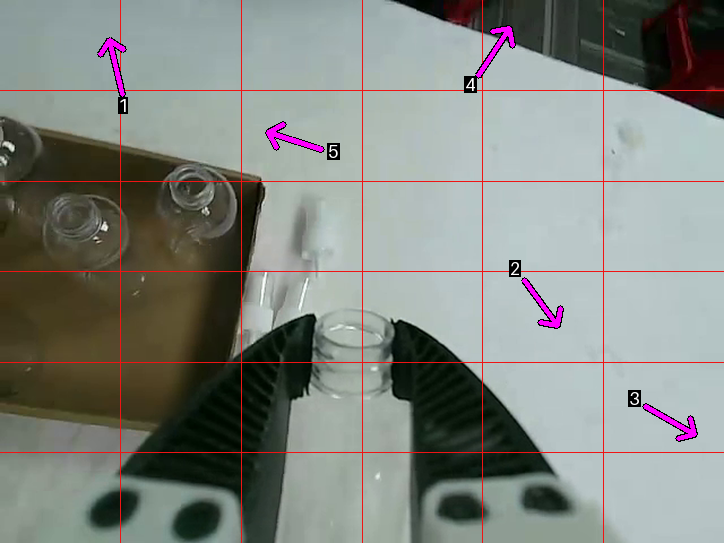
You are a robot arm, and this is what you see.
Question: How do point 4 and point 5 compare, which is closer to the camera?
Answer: point 5

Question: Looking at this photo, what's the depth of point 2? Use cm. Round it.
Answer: 39

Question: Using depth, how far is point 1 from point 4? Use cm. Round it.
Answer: 122

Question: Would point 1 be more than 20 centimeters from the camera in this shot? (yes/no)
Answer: Yes.

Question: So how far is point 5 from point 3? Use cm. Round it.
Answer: 40

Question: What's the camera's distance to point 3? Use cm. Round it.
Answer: 40

